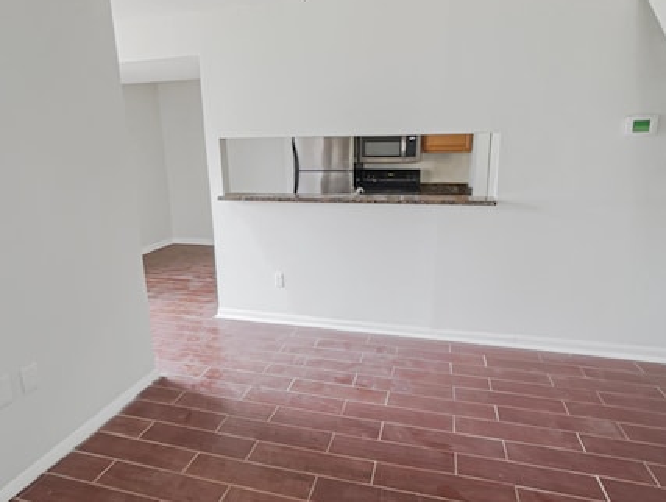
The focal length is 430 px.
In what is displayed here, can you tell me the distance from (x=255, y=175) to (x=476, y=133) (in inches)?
67.5

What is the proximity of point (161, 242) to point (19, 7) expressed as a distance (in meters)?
4.63

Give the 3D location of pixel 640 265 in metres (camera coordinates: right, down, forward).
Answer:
(1.94, 0.10, 2.76)

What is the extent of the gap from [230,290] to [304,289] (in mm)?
668

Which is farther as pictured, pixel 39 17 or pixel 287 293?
pixel 287 293

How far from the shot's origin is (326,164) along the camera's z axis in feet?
11.7

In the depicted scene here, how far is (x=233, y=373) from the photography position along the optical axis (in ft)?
8.90

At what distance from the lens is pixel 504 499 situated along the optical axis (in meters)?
1.74

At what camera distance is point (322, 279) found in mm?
3356

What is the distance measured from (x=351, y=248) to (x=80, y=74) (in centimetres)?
199

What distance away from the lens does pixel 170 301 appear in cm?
401

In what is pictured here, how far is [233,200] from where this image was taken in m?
3.35

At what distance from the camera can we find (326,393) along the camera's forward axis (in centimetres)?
248

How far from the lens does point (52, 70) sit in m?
1.83

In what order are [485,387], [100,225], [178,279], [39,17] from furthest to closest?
[178,279]
[485,387]
[100,225]
[39,17]

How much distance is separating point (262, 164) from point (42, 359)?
2109 millimetres

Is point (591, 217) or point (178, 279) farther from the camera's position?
point (178, 279)

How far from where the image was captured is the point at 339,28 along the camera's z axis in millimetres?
2873

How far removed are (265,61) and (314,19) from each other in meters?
0.44

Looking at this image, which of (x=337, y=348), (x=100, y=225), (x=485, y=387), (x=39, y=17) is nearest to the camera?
(x=39, y=17)

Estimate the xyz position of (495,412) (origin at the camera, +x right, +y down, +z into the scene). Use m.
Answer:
(0.87, 0.87, 2.31)

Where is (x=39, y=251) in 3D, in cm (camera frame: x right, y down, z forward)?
(-126, 0, 181)
